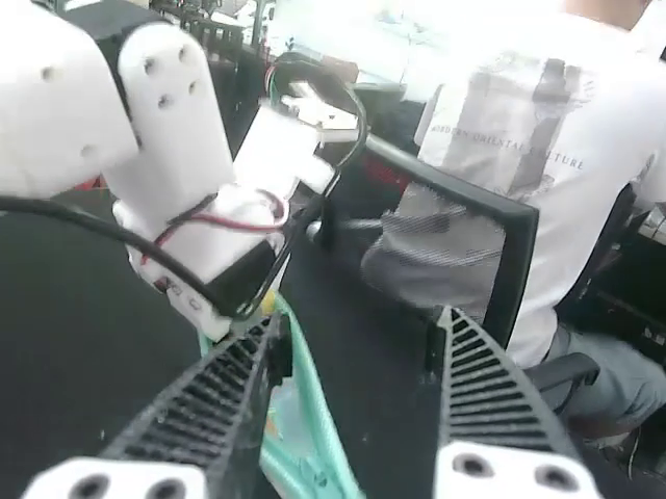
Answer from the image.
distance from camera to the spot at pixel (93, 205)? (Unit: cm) 60 cm
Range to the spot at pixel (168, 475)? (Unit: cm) 7 cm
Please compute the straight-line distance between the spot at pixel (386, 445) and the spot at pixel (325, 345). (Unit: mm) 120 mm
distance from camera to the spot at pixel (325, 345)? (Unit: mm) 490 mm
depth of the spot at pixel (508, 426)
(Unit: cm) 9 cm
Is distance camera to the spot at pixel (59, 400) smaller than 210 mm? no
